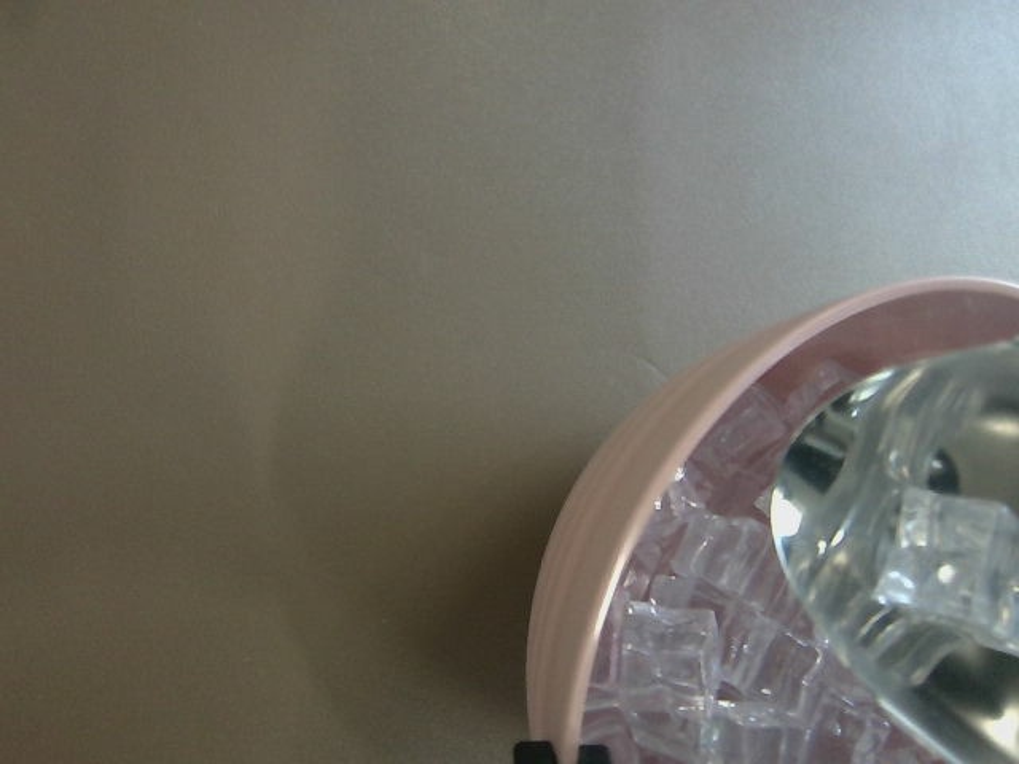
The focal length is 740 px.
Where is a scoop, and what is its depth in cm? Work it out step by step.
Position in the image: (897, 492)
Opposite edges: (894, 368), (894, 717)
Span in the image = 717 - 368 = 349 px
Physical span ~ 11.1 cm
Distance = focal length * physical span / span in the image = 740 * 11.1 / 349 = 23.5 cm
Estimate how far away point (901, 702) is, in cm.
22.9
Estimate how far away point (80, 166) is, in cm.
20.0
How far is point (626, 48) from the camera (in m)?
0.25
